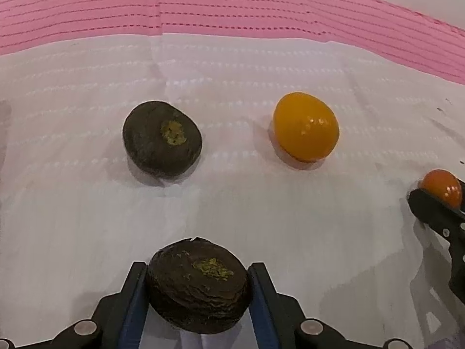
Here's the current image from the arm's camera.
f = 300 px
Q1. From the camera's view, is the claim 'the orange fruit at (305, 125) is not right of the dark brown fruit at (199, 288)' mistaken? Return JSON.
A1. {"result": "yes"}

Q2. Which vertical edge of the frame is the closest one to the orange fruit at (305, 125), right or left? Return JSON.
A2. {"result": "right"}

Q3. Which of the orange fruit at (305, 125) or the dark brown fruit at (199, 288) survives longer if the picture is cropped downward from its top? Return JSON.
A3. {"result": "the dark brown fruit"}

